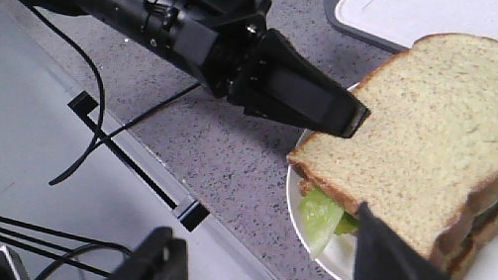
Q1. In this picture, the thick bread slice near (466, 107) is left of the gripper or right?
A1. right

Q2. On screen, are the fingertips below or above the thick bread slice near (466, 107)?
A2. below

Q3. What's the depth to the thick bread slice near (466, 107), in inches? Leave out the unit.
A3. 10.8

